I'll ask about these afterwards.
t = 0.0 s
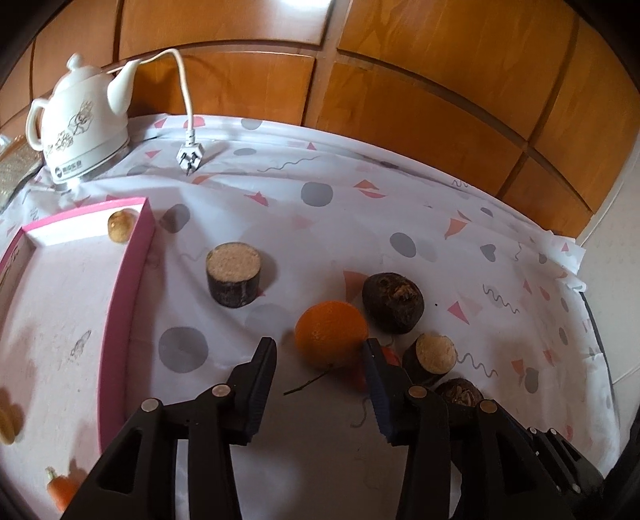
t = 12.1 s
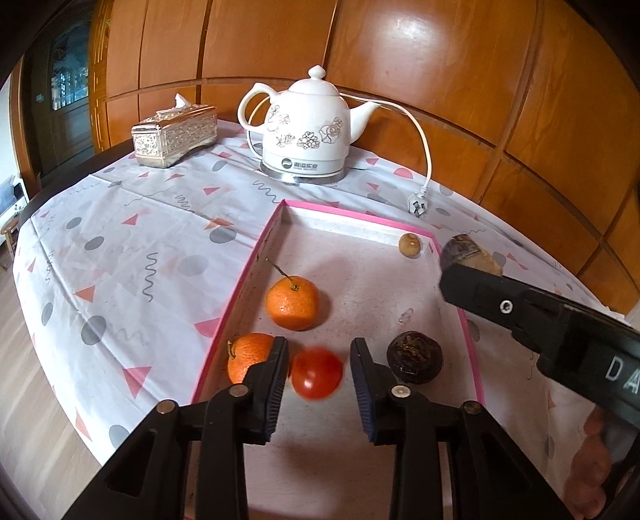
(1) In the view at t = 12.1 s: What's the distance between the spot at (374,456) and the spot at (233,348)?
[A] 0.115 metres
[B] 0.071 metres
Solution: A
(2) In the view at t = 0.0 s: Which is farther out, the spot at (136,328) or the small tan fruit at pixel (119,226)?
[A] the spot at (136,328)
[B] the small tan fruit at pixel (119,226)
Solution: B
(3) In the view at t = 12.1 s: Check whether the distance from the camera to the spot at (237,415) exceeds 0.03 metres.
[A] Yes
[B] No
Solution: A
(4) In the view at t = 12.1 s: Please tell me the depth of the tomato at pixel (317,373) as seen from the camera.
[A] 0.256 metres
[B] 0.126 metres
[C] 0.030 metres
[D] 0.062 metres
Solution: B
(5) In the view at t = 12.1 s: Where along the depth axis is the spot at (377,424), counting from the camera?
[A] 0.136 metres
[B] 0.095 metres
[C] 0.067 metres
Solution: C
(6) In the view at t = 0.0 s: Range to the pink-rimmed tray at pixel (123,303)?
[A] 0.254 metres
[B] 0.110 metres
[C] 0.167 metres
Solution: B
